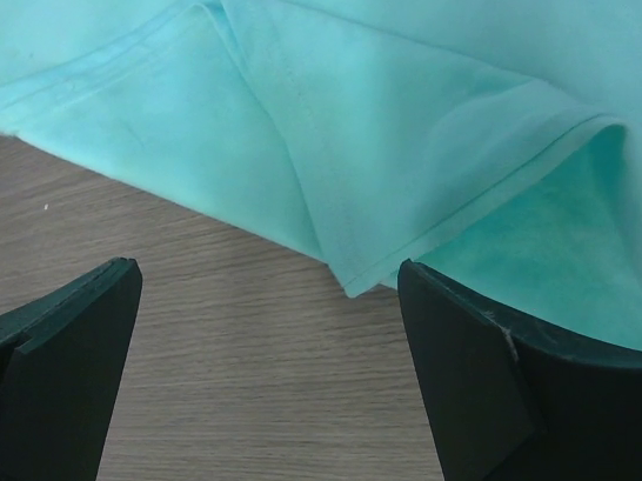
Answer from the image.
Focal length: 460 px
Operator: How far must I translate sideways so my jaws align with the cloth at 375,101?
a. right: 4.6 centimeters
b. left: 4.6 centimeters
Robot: a
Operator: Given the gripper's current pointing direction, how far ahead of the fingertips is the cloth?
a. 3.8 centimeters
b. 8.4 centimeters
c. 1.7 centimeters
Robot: b
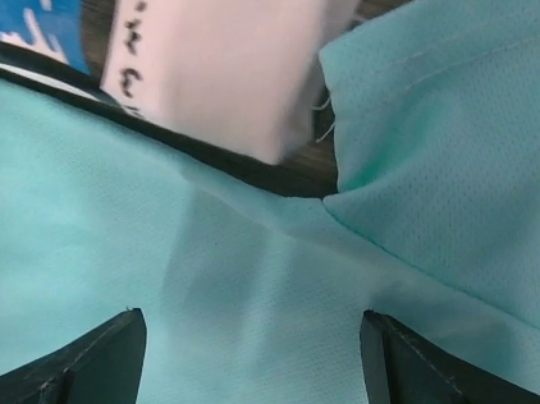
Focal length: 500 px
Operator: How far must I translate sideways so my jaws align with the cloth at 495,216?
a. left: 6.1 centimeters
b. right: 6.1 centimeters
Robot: b
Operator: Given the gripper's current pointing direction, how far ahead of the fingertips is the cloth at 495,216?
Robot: 0.7 centimeters
